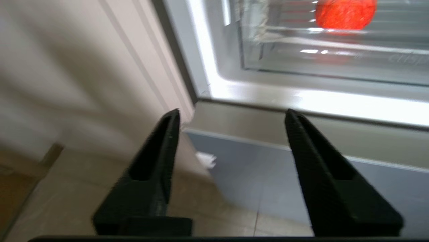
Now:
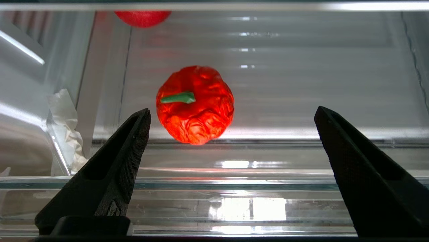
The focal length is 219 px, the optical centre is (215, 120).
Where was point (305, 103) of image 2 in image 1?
out of view
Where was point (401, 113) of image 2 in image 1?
out of view
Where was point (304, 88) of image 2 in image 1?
out of view
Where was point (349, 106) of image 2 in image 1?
out of view
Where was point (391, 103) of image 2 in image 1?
out of view
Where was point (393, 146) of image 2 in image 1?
out of view
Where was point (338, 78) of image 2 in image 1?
out of view
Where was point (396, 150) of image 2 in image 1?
out of view
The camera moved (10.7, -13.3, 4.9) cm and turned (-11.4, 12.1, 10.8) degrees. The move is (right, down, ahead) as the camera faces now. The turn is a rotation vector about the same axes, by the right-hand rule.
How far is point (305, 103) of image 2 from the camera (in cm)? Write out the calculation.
Match in image 1: out of view, so can't triangulate
Estimated depth ≈ 26.7 cm
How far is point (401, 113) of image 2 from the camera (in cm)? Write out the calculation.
Match in image 1: out of view, so can't triangulate
Estimated depth ≈ 26.2 cm
